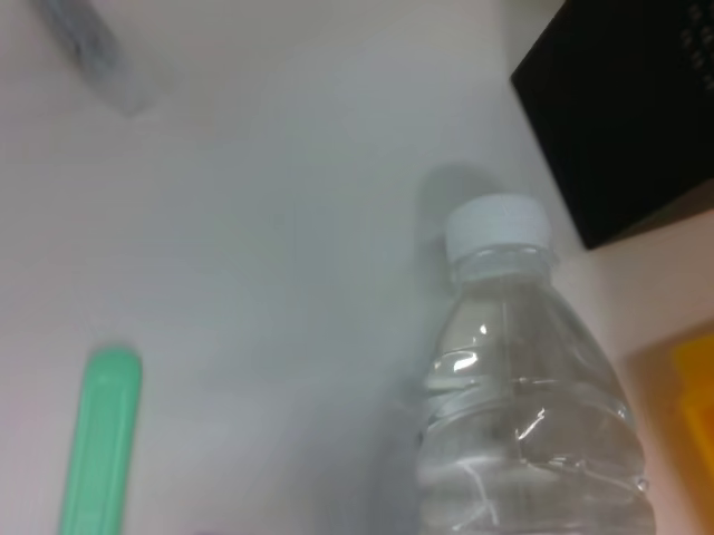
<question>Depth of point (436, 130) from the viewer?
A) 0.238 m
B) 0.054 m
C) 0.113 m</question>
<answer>A)</answer>
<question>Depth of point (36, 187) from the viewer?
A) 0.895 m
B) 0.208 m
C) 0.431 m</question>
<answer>B)</answer>
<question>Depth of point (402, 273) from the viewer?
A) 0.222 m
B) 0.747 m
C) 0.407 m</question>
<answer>A)</answer>
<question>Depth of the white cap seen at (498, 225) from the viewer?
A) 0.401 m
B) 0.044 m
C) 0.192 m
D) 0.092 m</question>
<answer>C)</answer>
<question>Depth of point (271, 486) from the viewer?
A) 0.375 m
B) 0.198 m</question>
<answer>B)</answer>
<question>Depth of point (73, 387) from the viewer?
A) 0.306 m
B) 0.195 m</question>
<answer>B)</answer>
